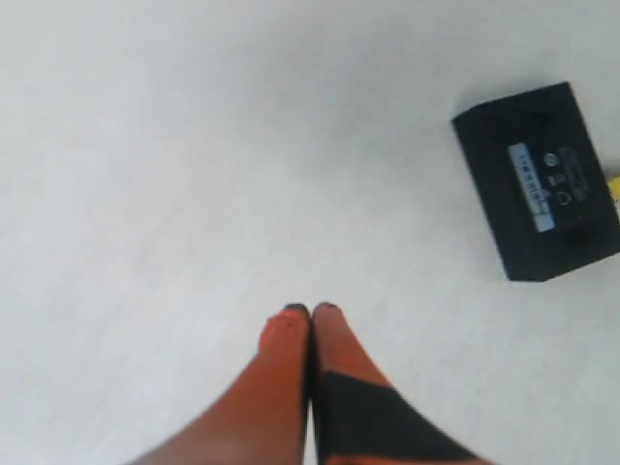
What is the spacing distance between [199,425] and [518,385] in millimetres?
212

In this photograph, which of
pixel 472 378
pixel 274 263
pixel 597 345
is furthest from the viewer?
pixel 597 345

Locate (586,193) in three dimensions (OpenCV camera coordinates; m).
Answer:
(0.132, -0.008, 0.228)

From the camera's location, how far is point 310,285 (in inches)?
8.26

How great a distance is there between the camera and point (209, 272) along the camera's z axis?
0.649 ft

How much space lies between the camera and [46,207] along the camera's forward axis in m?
0.18

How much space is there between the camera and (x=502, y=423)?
229mm

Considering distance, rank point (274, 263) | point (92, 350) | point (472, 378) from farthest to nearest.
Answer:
point (472, 378) → point (274, 263) → point (92, 350)

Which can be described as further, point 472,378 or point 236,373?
point 472,378

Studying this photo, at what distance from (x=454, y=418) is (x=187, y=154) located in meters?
0.17

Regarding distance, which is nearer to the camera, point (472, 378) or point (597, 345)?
point (472, 378)

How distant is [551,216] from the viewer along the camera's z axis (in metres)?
0.22

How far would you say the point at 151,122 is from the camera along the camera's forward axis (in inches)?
7.74

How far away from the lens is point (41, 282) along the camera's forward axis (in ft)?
0.59

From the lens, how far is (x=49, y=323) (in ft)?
0.59

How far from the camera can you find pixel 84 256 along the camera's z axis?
0.606 ft

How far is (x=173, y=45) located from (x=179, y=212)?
0.233ft

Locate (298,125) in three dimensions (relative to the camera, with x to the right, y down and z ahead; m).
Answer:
(-0.004, -0.039, 0.216)

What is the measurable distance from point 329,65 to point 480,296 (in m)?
0.13

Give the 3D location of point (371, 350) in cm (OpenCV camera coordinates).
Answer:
(2.8, 6.3, 21.5)

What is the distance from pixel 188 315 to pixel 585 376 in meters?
0.20
